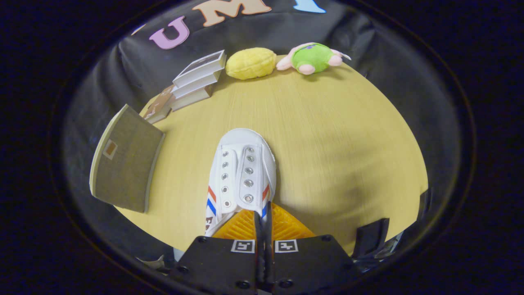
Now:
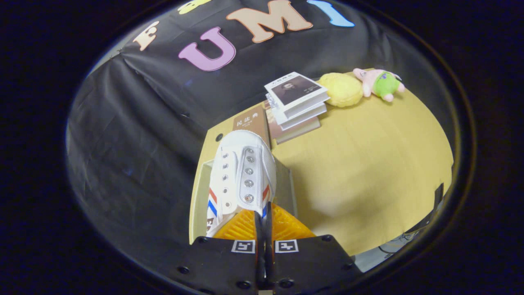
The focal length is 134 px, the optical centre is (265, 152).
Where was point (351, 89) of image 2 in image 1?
[248, 59]
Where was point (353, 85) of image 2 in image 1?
[256, 54]
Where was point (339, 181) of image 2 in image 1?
[188, 151]
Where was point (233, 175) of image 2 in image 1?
moved
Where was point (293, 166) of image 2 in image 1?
[169, 133]
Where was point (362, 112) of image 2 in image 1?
[262, 84]
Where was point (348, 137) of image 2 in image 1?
[223, 107]
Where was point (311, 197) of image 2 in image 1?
[165, 163]
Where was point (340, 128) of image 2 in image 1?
[223, 99]
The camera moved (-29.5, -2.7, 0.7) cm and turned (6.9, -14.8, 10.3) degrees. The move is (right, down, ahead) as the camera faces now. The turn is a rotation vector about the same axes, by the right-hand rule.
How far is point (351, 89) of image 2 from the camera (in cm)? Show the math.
In image 1: (248, 59)
Lens distortion: too large to triangulate
Depth: about 32.9 cm
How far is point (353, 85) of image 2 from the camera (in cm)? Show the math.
In image 1: (256, 54)
Lens distortion: too large to triangulate
Depth: about 32.3 cm
